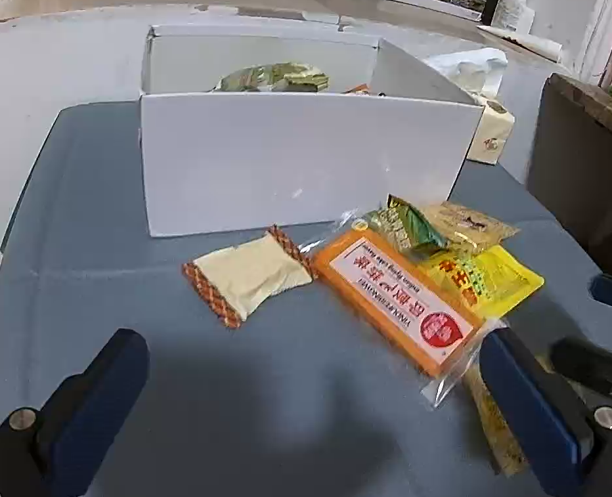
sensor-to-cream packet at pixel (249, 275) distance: 277 millimeters
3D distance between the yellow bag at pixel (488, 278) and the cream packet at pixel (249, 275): 194 millimeters
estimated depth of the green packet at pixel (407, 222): 318 millimeters
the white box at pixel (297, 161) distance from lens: 299 millimeters
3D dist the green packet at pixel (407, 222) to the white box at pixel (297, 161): 101 millimeters
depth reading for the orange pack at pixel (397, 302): 275 millimeters
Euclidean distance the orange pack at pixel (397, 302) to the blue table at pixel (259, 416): 122 millimeters
